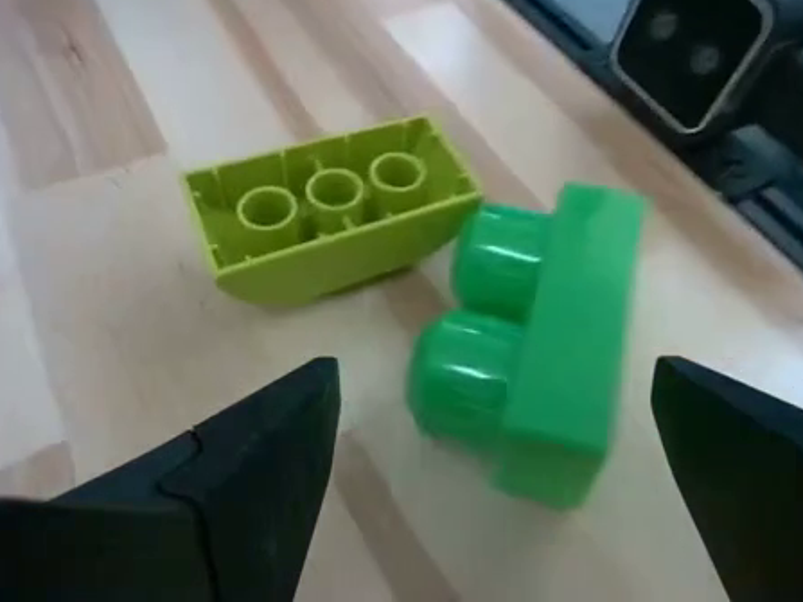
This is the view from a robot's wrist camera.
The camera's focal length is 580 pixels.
The distance from the fingertips to the lime brick @ (331, 207) is 55 mm.
In the left-right direction, the green brick @ (548, 344) is displaced from the claw by 7 mm to the right.
To line the gripper up with the green brick @ (548, 344) in its own frame, it must move 9 mm up.
Along the camera's viewing axis, the green brick @ (548, 344) is 107 mm out.
